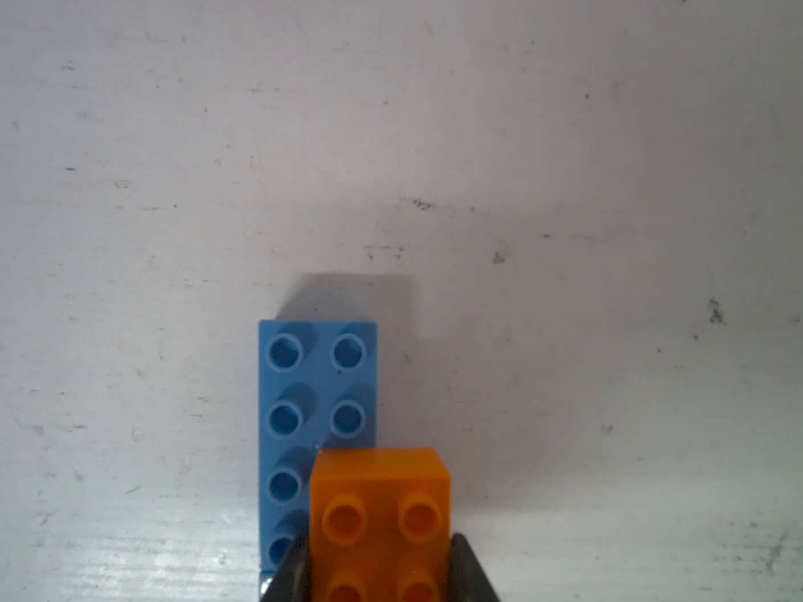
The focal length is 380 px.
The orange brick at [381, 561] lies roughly 0.4 inches from the fingertips.
